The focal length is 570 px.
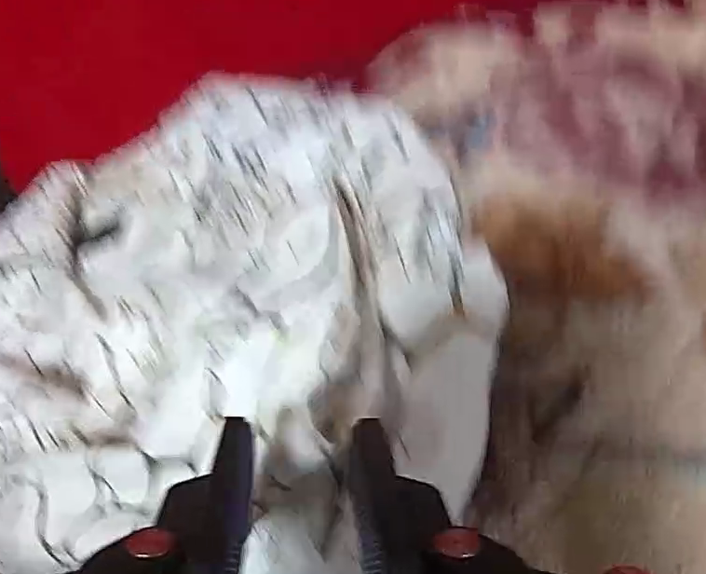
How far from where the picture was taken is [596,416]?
203 mm

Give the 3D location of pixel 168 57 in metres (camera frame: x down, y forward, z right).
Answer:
(-0.167, 0.377, -0.131)

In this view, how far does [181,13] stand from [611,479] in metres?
0.378

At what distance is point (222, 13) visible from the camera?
1.170 ft

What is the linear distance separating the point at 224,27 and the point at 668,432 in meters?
0.358

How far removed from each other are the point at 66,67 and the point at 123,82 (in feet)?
0.163

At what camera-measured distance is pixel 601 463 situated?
0.644 feet

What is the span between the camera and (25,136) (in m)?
0.416

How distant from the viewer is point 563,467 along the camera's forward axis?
0.659 ft

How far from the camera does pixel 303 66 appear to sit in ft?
1.233

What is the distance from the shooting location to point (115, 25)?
35.7cm

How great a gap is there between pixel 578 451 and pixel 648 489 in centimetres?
3.2

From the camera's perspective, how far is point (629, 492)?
188 millimetres

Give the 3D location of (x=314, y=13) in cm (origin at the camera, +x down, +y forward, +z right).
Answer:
(-18.4, 35.6, -2.3)
